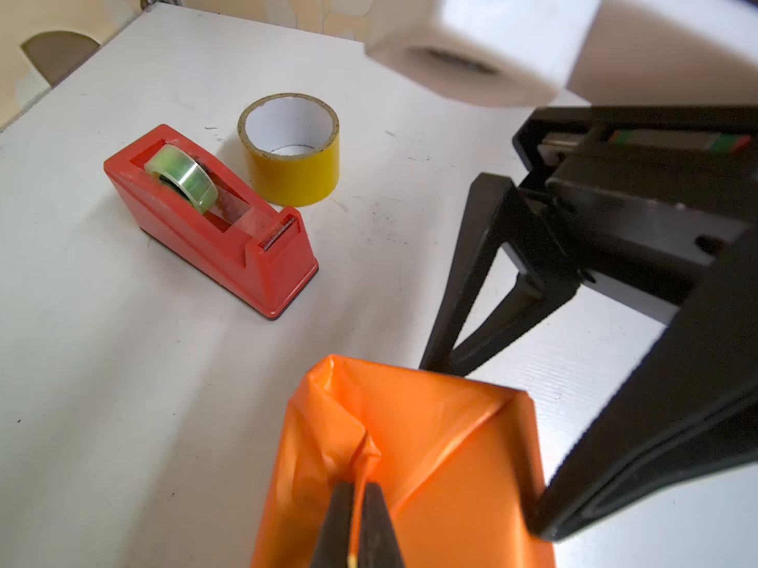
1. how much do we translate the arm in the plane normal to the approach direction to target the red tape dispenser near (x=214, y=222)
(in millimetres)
98 to the left / 29 up
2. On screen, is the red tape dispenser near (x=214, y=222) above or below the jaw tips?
above
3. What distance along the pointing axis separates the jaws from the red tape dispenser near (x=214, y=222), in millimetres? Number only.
179
